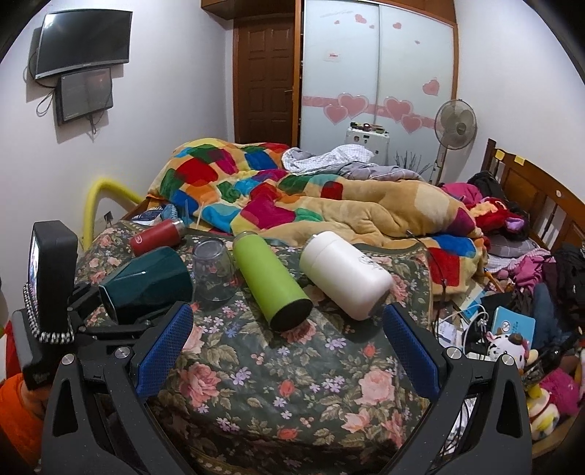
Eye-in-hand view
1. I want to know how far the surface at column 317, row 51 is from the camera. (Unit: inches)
58.6in
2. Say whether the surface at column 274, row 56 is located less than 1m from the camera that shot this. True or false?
False
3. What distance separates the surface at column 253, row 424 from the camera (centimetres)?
19.8cm
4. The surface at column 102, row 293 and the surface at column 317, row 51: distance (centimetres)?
225.9cm
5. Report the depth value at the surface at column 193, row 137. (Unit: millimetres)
2006mm
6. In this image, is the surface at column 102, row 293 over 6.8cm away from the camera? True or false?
True
